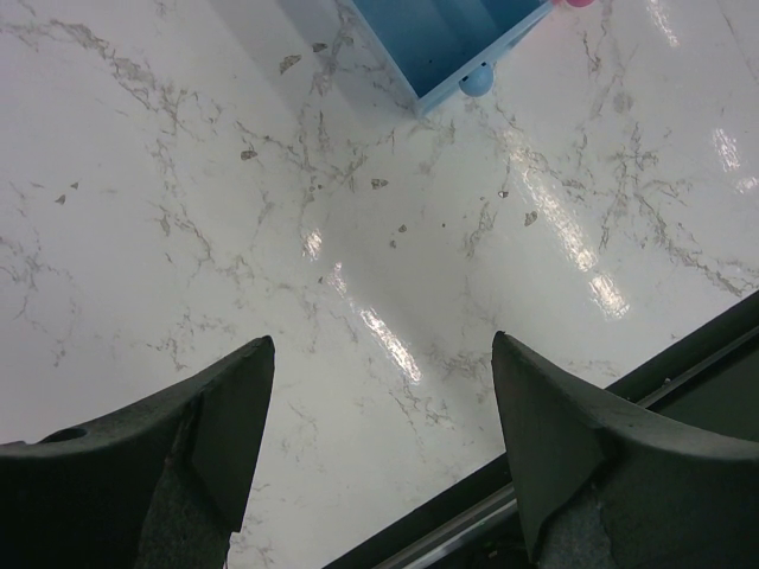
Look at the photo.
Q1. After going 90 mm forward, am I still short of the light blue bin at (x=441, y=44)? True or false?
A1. True

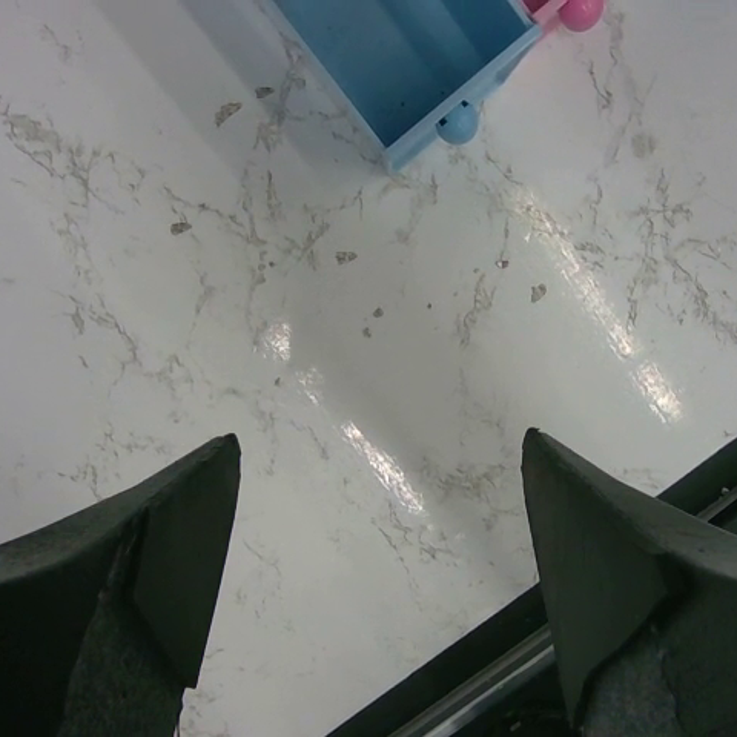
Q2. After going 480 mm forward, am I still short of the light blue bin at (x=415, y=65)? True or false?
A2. False

